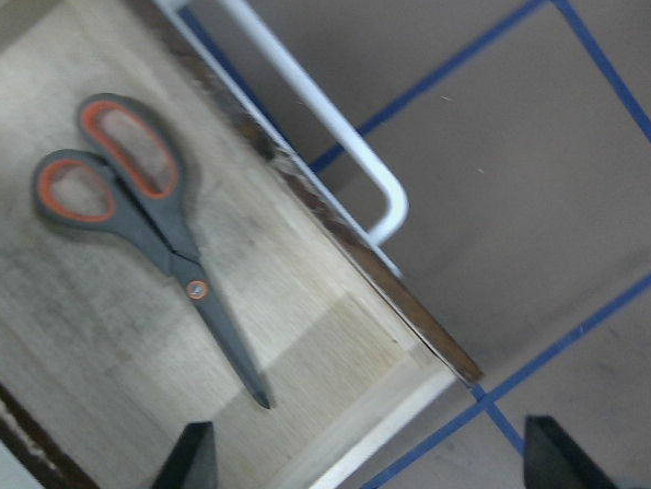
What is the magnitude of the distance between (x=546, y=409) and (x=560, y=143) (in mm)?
222

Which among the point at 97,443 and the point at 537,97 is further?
the point at 537,97

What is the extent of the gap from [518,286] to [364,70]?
0.704ft

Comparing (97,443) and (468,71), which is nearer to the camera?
(97,443)

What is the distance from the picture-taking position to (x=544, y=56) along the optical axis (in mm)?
400

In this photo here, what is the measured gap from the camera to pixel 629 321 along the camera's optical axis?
0.421 metres

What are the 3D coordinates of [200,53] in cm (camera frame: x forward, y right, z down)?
(22.5, -5.5, -8.5)

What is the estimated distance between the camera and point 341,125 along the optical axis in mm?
263

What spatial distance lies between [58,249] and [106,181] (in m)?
0.050

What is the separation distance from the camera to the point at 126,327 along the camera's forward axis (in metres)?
0.290

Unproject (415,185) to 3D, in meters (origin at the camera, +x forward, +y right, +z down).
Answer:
(0.411, 0.073, -0.048)

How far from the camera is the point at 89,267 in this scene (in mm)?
287

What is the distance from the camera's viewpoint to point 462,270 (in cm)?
41.7

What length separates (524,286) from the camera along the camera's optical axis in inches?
16.47

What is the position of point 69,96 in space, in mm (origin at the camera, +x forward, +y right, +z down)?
(280, -141, -81)

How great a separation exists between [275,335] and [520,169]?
246mm

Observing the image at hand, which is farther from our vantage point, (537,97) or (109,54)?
(537,97)

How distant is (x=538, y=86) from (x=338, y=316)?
25.6cm

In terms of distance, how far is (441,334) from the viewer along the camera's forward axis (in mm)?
234

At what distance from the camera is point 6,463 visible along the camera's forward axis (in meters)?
0.207

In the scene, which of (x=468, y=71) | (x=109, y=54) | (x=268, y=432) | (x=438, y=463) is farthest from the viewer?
(x=438, y=463)

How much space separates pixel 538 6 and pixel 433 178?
156mm

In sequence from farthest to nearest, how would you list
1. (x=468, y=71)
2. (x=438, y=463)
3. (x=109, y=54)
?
(x=438, y=463)
(x=468, y=71)
(x=109, y=54)
